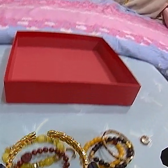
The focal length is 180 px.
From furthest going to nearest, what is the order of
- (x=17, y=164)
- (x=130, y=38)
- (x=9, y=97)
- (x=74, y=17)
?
(x=74, y=17) → (x=130, y=38) → (x=9, y=97) → (x=17, y=164)

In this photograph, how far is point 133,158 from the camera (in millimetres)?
251

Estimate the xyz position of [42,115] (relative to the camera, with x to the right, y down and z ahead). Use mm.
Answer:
(-67, 51, 278)

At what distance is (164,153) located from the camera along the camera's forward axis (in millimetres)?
160

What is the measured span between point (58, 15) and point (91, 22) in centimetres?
13.9

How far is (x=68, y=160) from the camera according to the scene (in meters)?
0.223

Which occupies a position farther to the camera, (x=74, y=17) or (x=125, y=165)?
(x=74, y=17)

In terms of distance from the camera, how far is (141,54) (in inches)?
21.94

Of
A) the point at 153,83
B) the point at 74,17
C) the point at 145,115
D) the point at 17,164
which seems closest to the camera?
the point at 17,164

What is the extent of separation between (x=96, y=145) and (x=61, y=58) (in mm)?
265

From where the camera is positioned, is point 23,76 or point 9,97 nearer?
point 9,97

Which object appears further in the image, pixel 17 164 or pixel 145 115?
pixel 145 115

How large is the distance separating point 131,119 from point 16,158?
21.5 centimetres

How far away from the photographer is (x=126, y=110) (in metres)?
0.338

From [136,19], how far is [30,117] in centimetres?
102.8

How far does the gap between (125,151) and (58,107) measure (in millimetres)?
135

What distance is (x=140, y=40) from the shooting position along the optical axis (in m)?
0.659

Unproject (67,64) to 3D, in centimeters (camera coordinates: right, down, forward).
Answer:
(-3.9, -4.8, 43.0)

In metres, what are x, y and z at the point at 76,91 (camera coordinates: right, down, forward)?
(-0.012, 0.012, 0.300)

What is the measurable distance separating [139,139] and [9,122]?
21.8 centimetres

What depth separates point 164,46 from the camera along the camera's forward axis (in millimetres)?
721

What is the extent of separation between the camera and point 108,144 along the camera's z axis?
26.2 centimetres

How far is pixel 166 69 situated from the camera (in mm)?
594
